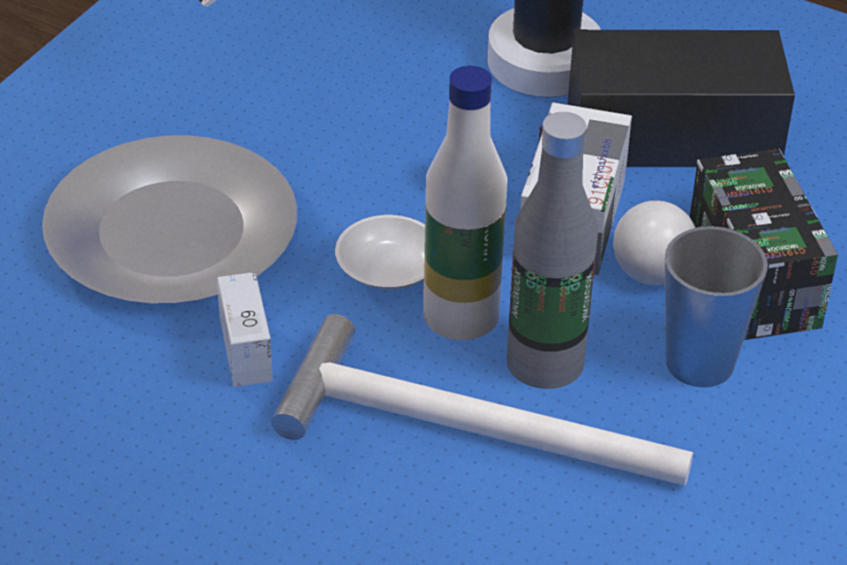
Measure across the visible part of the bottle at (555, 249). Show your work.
True size ≈ 5.8 cm
Edges: (514, 247), (595, 252)
Apparent size = sqrt((595 - 514)^2 + (252 - 247)^2) = 81 px
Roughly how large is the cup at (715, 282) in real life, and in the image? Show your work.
True size ≈ 12.1 cm
Edges: (715, 227), (715, 385)
Apparent size = 385 - 227 = 158 px
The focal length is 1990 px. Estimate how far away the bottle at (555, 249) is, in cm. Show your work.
Depth = focal length * true size / apparent size = 1990 * 5.8 / 81 = 142.5 cm
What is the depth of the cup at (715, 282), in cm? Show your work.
Depth = focal length * true size / apparent size = 1990 * 12.1 / 158 = 152.4 cm
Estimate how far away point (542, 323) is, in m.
1.461
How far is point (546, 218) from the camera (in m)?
1.404
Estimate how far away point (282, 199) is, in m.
1.638
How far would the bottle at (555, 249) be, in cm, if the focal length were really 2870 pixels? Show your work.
Depth = focal length * true size / apparent size = 2870 * 5.8 / 81 = 205.5 cm
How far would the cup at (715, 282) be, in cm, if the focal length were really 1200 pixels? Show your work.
Depth = focal length * true size / apparent size = 1200 * 12.1 / 158 = 91.9 cm
